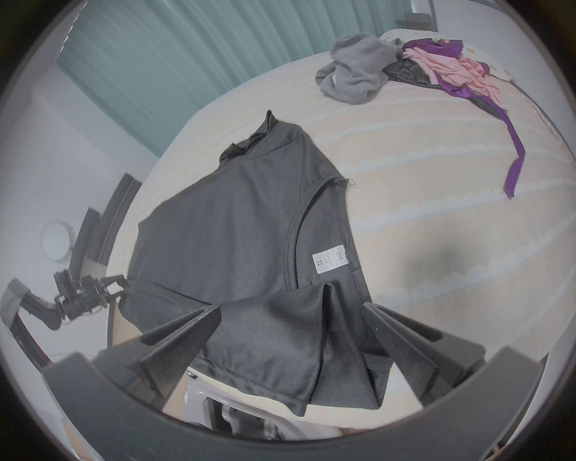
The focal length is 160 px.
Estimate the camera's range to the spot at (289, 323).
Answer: 11.8 cm
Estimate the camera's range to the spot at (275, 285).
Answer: 15.2 cm
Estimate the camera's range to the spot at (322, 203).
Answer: 17.0 cm
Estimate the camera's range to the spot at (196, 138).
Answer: 54.9 cm
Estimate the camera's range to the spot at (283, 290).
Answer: 14.6 cm
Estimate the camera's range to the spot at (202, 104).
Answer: 120.2 cm
